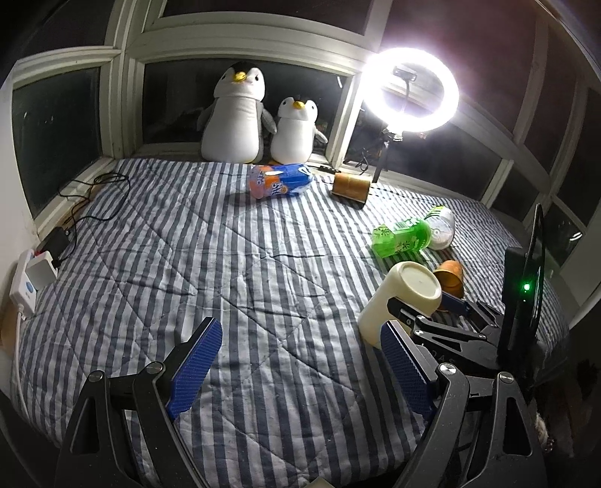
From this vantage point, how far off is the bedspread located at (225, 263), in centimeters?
The camera is 31.9 cm from the bedspread located at (225, 263).
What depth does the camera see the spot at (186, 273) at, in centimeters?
It's 29.0 cm away.
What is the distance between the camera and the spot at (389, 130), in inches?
23.8 in from the camera.
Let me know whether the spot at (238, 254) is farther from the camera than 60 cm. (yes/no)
No.
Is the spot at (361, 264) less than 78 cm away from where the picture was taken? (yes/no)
Yes.
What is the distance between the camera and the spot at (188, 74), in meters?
Approximately 0.477 m.
